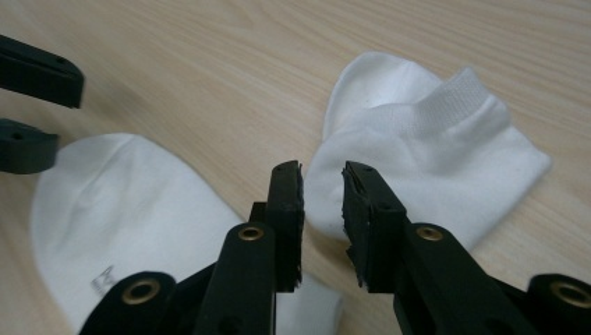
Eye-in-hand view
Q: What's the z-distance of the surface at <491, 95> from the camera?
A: 4.8 in
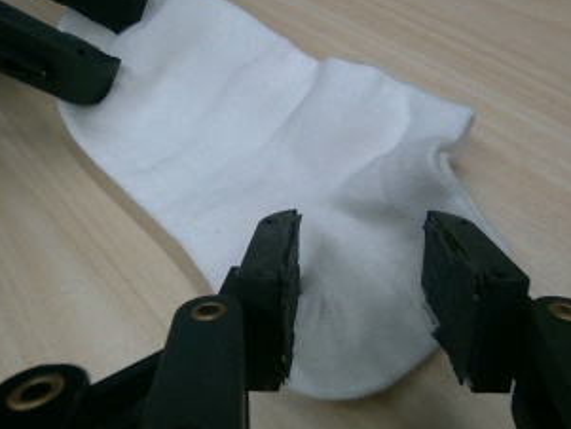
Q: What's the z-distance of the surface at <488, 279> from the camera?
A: 2.5 in
